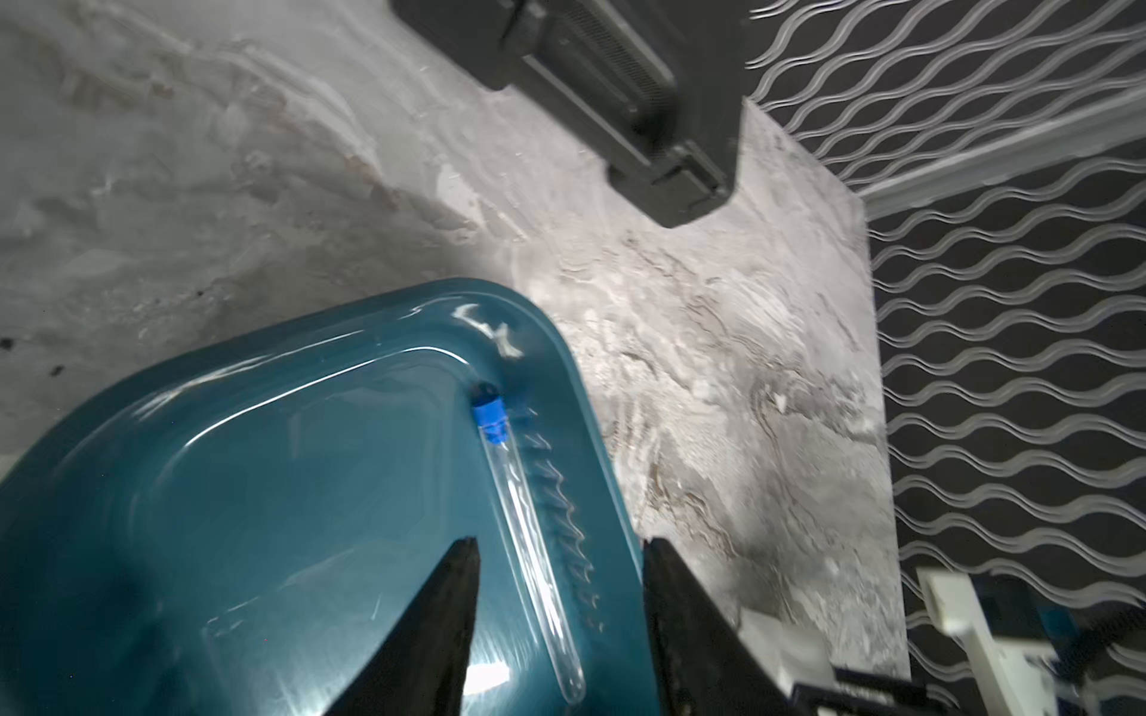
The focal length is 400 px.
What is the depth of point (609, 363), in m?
0.269
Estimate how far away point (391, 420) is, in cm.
18.2
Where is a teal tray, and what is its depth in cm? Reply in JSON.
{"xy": [233, 518], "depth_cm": 14.7}
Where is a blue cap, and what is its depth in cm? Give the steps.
Pixel: (491, 419)
Edges: (485, 396), (497, 444)
Apparent size = sqrt((497 - 485)**2 + (444 - 396)**2) = 49 px
True size ~ 2.4 cm
Distance from the camera = focal length * true size / apparent size = 400 * 2.4 / 49 = 19.6 cm
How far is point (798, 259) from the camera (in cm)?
45.9
